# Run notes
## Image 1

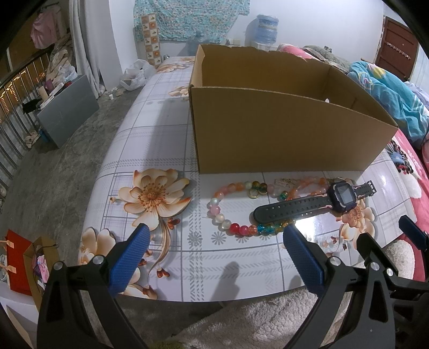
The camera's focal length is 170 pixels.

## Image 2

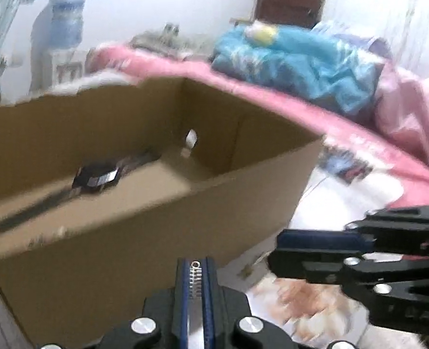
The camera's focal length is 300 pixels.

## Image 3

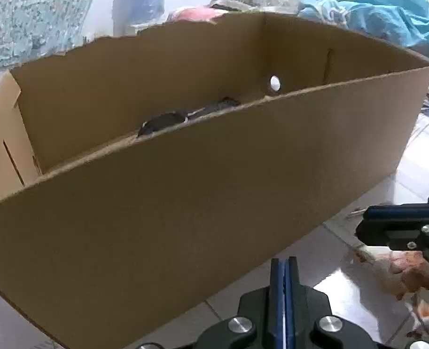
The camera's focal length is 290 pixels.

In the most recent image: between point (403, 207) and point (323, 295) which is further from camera The more distant is point (403, 207).
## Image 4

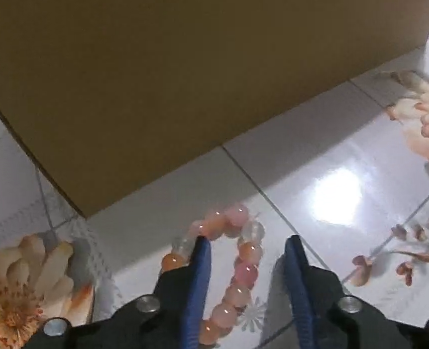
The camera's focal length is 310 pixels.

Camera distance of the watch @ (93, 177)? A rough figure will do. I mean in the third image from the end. The depth is 0.32 m.
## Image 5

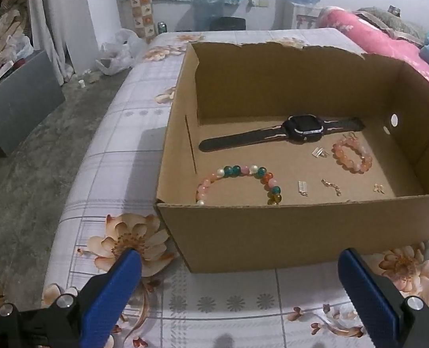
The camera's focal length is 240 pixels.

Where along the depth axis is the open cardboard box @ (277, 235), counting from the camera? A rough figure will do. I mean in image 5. The camera is 0.14 m from the open cardboard box @ (277, 235).
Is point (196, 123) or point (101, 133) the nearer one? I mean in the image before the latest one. The nearer one is point (101, 133).
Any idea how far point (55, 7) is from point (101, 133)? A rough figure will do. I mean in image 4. My estimate is 0.05 m.
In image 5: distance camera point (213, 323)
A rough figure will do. 0.17 m.
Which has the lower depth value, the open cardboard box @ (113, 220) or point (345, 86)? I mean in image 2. Pretty sure it's the open cardboard box @ (113, 220).
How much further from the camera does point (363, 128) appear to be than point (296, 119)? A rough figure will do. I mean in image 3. Depth difference is 0.04 m.
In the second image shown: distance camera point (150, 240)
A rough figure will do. Around 0.15 m.
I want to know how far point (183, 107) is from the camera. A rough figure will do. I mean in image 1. 0.28 m from the camera.
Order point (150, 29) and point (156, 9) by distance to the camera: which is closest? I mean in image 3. The closer one is point (150, 29).
